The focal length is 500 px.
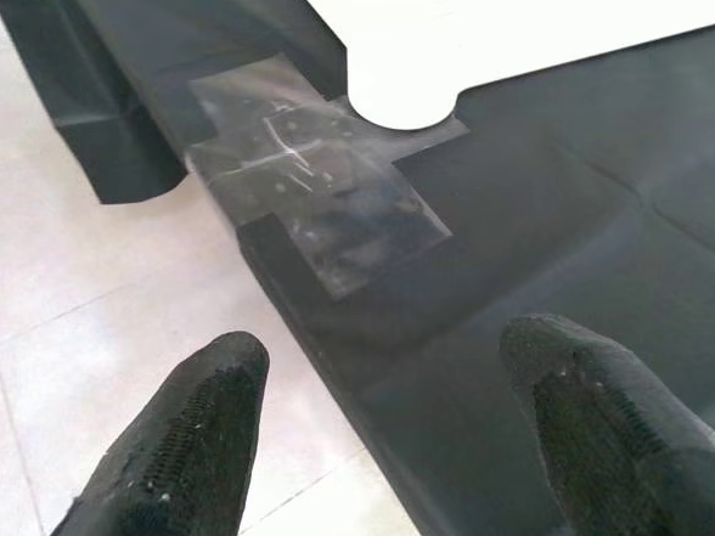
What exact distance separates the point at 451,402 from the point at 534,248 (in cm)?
9.0

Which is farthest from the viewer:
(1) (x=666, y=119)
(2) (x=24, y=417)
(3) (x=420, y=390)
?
(2) (x=24, y=417)

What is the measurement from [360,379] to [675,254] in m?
0.162

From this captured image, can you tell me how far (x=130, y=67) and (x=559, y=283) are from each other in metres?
0.288

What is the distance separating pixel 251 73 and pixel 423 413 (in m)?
0.237

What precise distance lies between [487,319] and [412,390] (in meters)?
0.047

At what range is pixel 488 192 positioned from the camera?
256mm

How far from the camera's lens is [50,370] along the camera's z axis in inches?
33.16

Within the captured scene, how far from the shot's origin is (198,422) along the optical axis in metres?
0.070

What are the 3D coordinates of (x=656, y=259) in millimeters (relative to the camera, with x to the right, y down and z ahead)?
(141, -4, 232)

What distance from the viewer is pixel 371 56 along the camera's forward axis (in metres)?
0.247

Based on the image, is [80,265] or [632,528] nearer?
[632,528]

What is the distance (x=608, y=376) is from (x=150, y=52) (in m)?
0.345

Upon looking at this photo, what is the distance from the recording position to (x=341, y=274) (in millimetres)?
226

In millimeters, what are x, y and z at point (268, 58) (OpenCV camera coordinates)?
(-58, -136, 323)

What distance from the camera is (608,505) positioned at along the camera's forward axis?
0.067 metres

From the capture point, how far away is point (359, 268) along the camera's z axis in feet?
0.750

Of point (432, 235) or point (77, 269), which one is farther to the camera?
point (77, 269)

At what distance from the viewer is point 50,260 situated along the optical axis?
0.948 m

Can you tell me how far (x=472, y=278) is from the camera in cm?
22.5

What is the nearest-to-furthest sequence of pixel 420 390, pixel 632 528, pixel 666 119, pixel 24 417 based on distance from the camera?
pixel 632 528 → pixel 420 390 → pixel 666 119 → pixel 24 417

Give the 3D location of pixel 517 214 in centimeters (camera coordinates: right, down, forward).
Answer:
(8.0, -2.7, 24.8)

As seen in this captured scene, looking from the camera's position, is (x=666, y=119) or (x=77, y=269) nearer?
(x=666, y=119)
